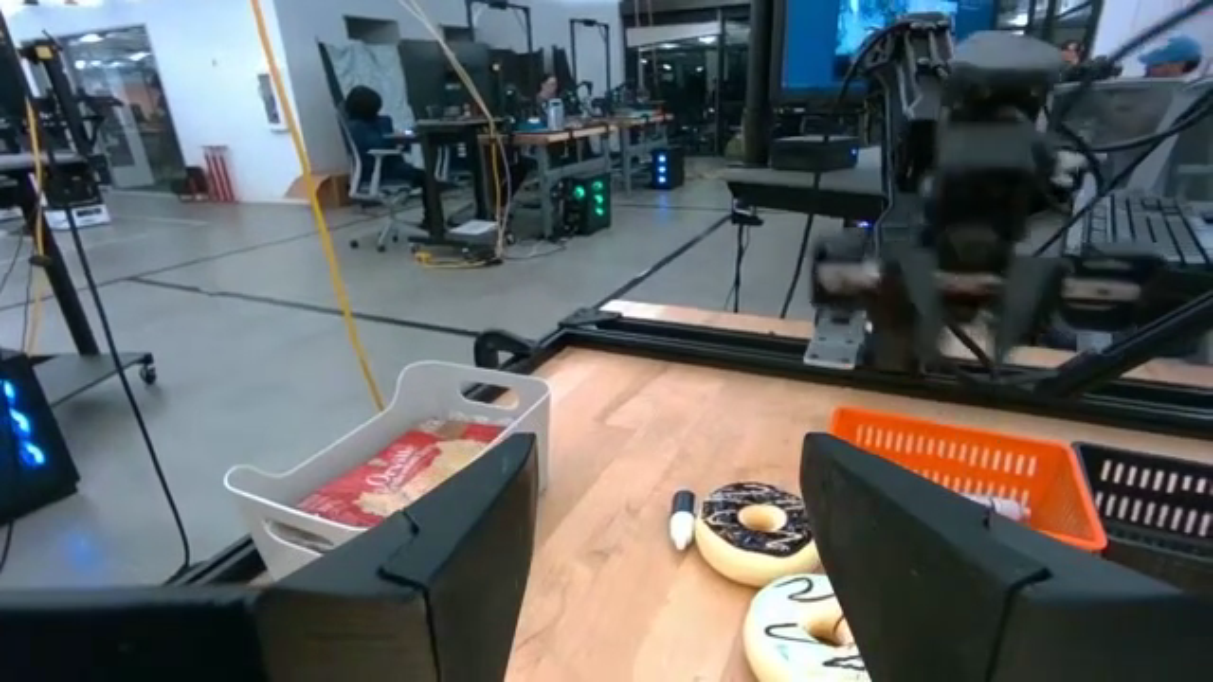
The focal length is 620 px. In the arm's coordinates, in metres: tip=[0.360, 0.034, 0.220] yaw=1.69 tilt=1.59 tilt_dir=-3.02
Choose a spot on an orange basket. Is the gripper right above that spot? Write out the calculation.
Orange basket: at (982, 463)
Where the gripper would land: below the picture
Error right in the picture: about 0.251 m
Error up in the picture: about 0.290 m
Picture right, in the arm's axes = (cos(yaw), sin(yaw)) = (cos(1.69), sin(1.69)) = (-0.119, 0.993)
Picture up, in the arm's axes = (-sin(yaw), cos(yaw)) = (-0.993, -0.119)
Move = error right * picture right + error up * picture up = 0.251 * (-0.119, 0.993) + 0.290 * (-0.993, -0.119) = (-0.318, 0.215) m
New position = tip + move = (0.360, 0.034) + (-0.318, 0.215) = (0.042, 0.249) m
Distance to move = sqrt((-0.318)^2 + 0.215^2) = 0.384 m
Lined up (within 0.02 m)? 0.384 >= 0.02, so no
